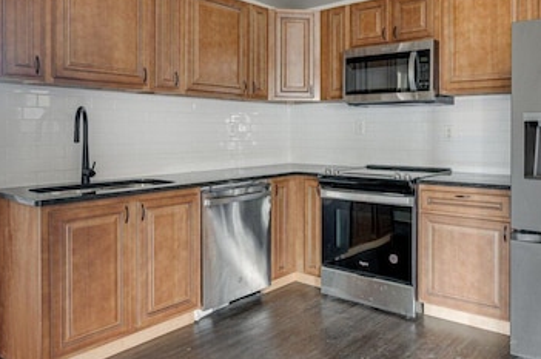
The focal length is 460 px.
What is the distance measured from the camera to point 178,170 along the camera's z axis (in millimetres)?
3847

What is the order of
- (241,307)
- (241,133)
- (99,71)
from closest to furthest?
(99,71)
(241,307)
(241,133)

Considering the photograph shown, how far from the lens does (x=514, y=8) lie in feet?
9.03

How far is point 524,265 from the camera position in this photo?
94.3 inches

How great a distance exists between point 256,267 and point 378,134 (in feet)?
5.02

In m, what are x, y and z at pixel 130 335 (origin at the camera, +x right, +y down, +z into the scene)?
(-0.79, 0.89, 2.93)

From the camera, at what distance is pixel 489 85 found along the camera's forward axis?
2.91 metres

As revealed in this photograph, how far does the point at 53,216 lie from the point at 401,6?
8.79 feet

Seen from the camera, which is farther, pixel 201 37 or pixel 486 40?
pixel 201 37

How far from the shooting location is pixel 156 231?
2.98m

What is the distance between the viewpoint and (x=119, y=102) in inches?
135

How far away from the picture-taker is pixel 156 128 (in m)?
3.66

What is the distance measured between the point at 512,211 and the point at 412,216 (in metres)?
0.76

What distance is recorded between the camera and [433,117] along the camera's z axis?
11.8ft

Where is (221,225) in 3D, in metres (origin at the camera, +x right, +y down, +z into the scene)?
(-0.32, 0.31, 3.30)

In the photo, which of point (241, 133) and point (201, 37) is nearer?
point (201, 37)

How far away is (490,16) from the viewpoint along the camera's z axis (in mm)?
2868

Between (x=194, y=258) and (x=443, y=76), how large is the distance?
2132mm

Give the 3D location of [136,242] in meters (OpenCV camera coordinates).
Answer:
(-0.76, 0.36, 2.88)

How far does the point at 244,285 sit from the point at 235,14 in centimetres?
208

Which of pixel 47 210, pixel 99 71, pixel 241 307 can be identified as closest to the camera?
pixel 47 210

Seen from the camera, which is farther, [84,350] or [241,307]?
[241,307]

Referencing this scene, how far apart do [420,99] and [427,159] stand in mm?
630
